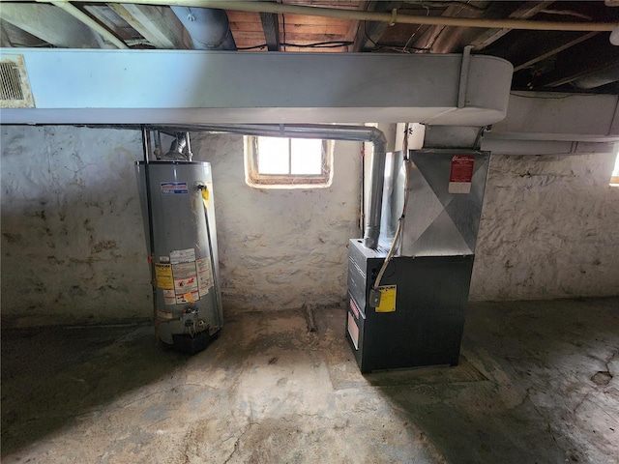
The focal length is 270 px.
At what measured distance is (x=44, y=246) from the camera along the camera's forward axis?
7.32ft

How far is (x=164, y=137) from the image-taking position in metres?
2.21

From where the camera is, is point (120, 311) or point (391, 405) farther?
point (120, 311)

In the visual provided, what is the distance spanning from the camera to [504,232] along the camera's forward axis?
8.88 feet

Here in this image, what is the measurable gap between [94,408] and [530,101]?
3.13 metres

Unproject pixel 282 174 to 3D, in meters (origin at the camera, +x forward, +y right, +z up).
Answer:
(2.49, -0.24, 0.53)

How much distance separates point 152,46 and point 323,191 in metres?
1.52

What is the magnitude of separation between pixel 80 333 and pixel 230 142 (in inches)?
81.1

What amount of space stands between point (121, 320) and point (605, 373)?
379cm

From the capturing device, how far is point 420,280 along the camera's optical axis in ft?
5.69

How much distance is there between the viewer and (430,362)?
1896mm

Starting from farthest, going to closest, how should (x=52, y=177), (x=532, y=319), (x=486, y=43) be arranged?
(x=532, y=319) → (x=52, y=177) → (x=486, y=43)

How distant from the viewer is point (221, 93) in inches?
41.1

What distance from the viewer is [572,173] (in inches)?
105

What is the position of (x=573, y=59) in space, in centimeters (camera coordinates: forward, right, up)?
(146, 142, 93)

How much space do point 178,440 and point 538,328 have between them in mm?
2903

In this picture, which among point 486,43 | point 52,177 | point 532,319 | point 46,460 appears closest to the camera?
point 486,43

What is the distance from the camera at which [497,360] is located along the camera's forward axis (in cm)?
199

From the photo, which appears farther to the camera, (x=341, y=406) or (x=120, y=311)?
(x=120, y=311)

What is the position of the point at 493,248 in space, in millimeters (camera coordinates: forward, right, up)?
(2740, 1864, -171)

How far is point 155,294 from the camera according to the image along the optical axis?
77.4 inches

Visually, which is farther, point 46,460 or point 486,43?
point 46,460

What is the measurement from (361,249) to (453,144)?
83 cm
